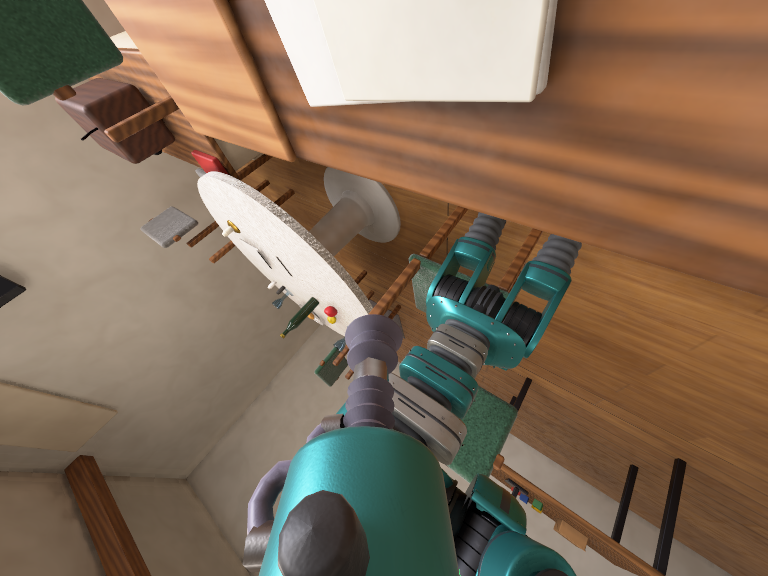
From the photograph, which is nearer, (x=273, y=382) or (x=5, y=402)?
(x=5, y=402)

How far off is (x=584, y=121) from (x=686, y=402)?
225.3cm

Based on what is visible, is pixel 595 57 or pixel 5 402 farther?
pixel 5 402

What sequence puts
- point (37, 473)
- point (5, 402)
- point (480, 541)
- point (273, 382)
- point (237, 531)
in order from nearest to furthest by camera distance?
1. point (480, 541)
2. point (5, 402)
3. point (37, 473)
4. point (237, 531)
5. point (273, 382)

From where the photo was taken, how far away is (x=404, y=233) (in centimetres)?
207.2

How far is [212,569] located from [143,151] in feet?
15.245

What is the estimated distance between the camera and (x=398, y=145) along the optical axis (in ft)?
1.128

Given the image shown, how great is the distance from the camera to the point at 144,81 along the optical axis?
4.081ft

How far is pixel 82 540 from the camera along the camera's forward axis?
2673 millimetres

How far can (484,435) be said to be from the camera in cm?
103.6

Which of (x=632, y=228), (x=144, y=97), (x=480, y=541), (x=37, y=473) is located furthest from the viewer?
(x=37, y=473)

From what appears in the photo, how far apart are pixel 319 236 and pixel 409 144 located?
1.584m

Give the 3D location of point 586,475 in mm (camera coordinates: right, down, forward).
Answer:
(2537, 2349, 3558)

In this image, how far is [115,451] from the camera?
3500 millimetres

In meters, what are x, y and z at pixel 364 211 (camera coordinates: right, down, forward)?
(-0.137, -0.537, 1.994)

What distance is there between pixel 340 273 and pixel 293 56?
0.977m

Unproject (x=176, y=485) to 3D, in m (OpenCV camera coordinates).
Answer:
(-3.150, 2.999, 4.312)

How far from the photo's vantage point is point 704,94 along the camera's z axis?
0.173 metres

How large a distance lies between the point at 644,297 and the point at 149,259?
4.009 meters

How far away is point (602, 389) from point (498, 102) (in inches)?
96.79

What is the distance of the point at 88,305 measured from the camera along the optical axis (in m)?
2.710

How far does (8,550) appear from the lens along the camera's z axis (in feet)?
7.288
